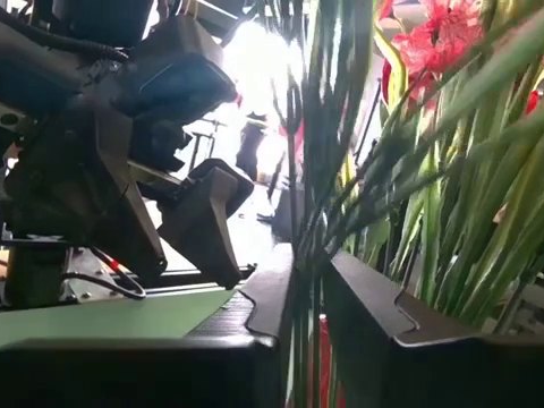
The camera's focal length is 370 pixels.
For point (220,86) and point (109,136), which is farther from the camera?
point (220,86)
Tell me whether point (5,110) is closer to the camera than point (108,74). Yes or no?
Yes.
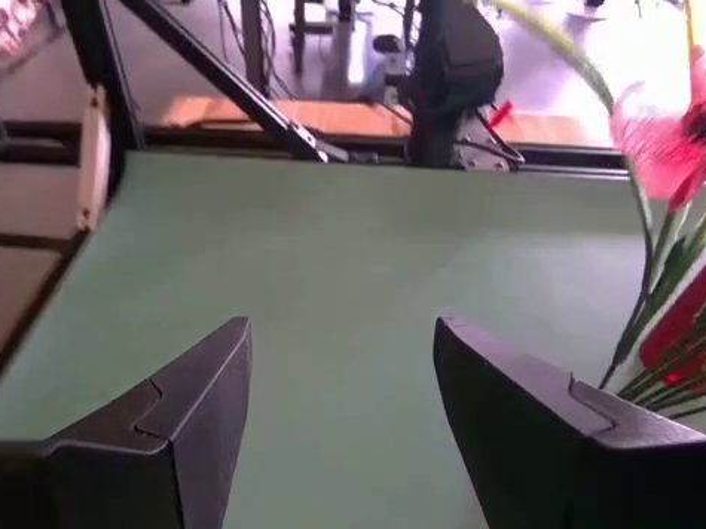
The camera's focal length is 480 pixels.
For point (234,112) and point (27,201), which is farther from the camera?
point (27,201)
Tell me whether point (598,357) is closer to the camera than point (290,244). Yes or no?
Yes.
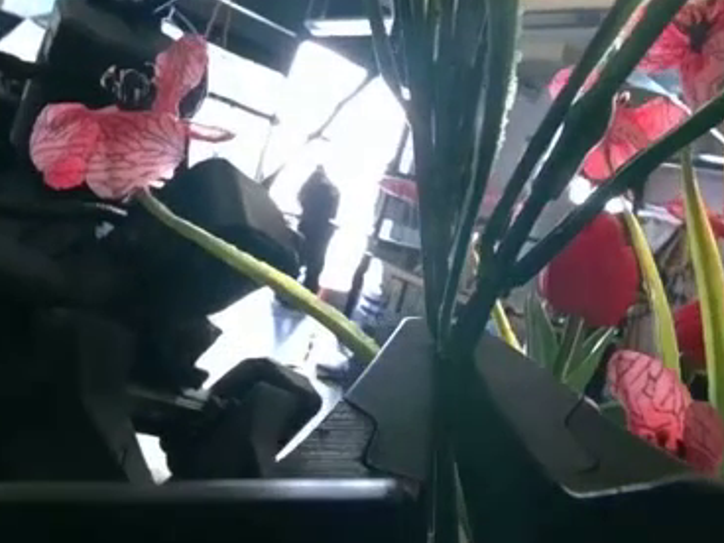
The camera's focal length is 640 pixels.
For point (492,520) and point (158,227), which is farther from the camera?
point (158,227)
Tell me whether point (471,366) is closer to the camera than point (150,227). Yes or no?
Yes.
